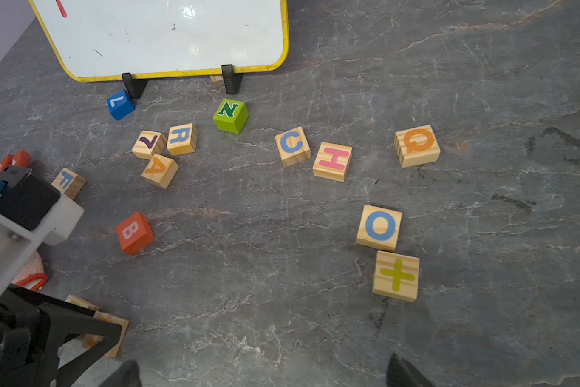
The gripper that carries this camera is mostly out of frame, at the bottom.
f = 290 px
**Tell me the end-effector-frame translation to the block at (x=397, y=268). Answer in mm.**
It's 101 mm right, 42 mm down and 115 mm forward.

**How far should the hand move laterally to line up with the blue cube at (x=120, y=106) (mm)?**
Just about 193 mm left.

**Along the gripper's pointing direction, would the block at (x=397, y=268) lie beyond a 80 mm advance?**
yes

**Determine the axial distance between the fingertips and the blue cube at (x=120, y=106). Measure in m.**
About 0.338 m.

